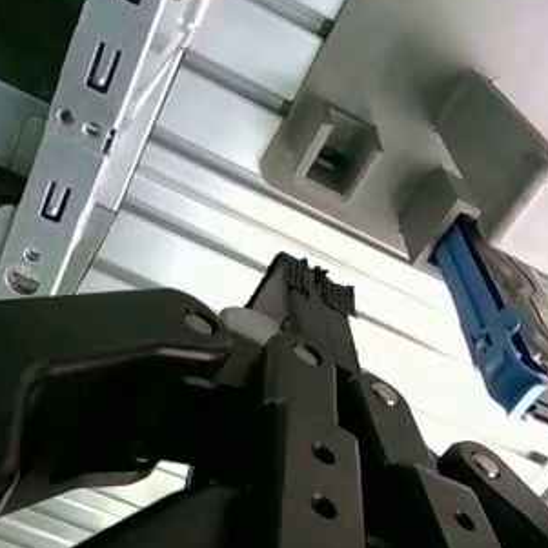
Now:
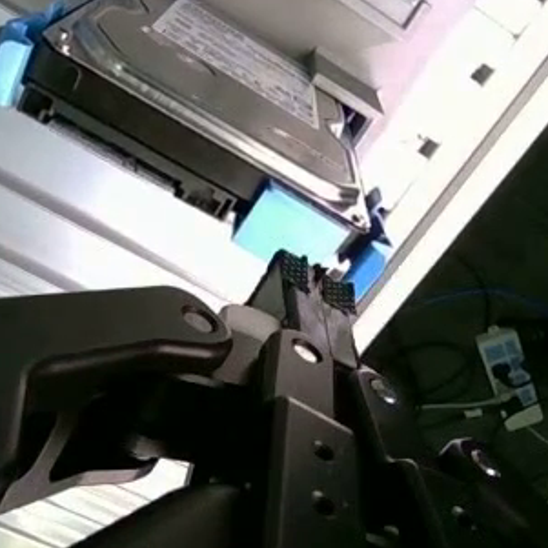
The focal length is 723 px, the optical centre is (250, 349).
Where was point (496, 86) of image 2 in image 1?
out of view
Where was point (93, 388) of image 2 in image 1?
on the gripper
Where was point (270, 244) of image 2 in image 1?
out of view
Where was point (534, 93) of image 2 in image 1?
out of view
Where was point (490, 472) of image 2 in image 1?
on the gripper
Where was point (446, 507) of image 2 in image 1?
on the gripper
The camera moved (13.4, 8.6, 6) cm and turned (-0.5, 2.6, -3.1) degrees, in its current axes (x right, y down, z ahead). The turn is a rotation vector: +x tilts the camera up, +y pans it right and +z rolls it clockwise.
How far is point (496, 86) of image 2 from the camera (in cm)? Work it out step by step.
Match in image 1: out of view, so can't triangulate
Depth by eye ≈ 32.6 cm
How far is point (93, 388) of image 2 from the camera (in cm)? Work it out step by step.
Match in image 1: it moves with the camera, so can't triangulate
Depth by eye ≈ 9.8 cm
